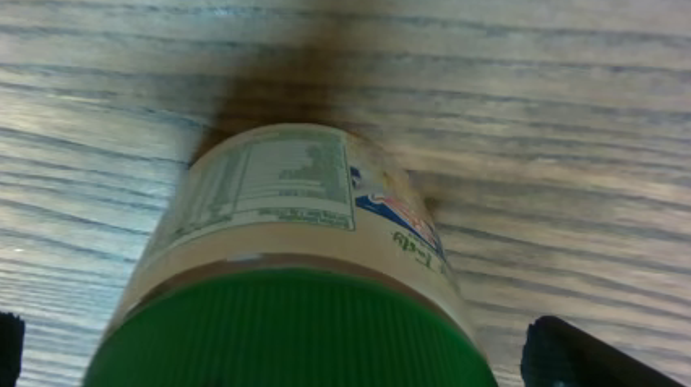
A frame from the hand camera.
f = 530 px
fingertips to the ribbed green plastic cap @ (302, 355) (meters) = 0.03
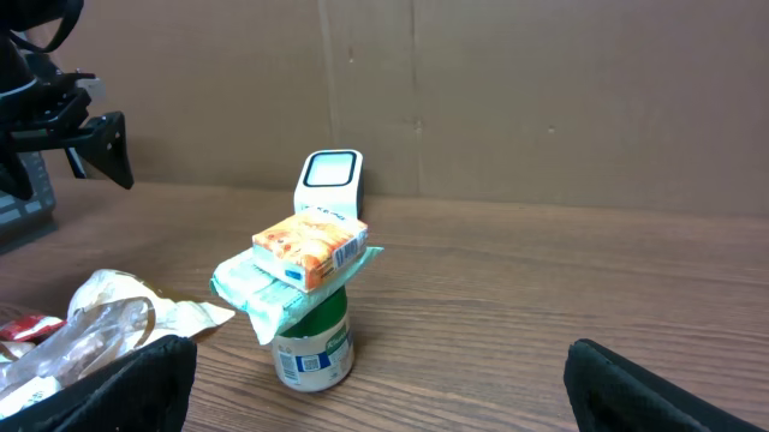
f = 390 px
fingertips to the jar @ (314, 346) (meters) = 0.21
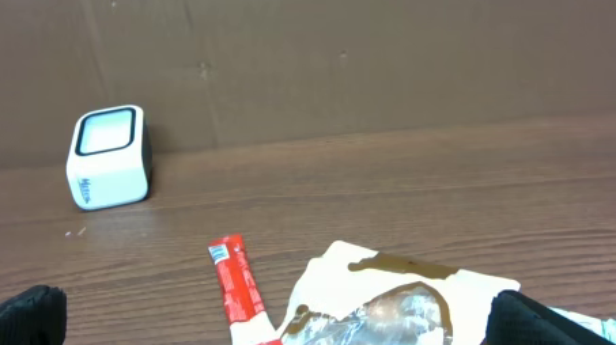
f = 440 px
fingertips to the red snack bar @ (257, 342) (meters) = 0.23
